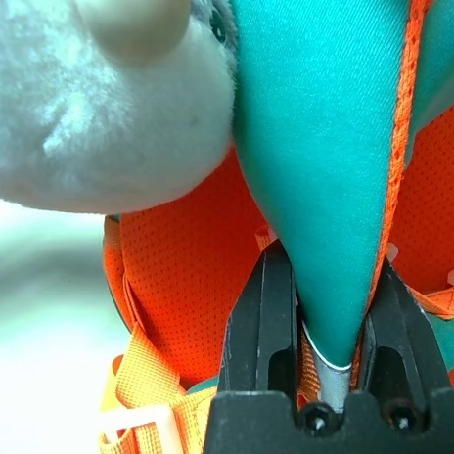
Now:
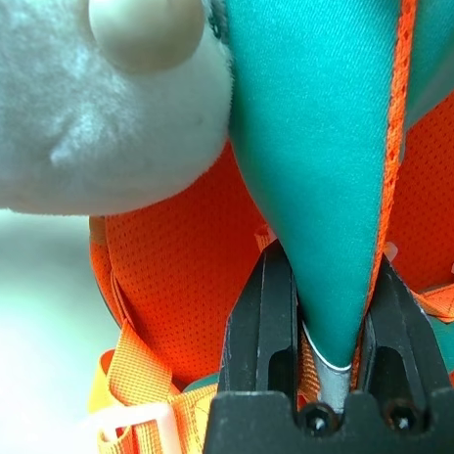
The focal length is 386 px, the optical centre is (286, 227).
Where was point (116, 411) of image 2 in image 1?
[120, 413]
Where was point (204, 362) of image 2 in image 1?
[207, 363]
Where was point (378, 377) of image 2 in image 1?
on the gripper
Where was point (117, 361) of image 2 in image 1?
[127, 364]
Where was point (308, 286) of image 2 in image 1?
[311, 289]
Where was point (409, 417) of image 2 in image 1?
on the gripper
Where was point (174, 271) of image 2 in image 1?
[178, 274]
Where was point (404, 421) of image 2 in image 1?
on the gripper
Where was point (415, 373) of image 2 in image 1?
on the gripper
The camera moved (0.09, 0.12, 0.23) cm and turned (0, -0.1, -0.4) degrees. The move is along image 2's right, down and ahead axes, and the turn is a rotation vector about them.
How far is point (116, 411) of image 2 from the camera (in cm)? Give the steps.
Match in image 1: (120, 413)
Lens distortion: small
Without the rotation = (120, 413) rotated by (0, 0.1, 0.4) degrees = (120, 412)
Parallax in x = 120 - 116 = 4 px, too small to triangulate
Estimated depth ≈ 12.2 cm
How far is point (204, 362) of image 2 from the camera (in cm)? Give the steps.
Match in image 1: (207, 363)
Lens distortion: small
Without the rotation = (207, 363) rotated by (0, 0.1, 0.4) degrees = (207, 362)
Parallax in x = 207 - 204 = 3 px, too small to triangulate
Estimated depth ≈ 15.5 cm
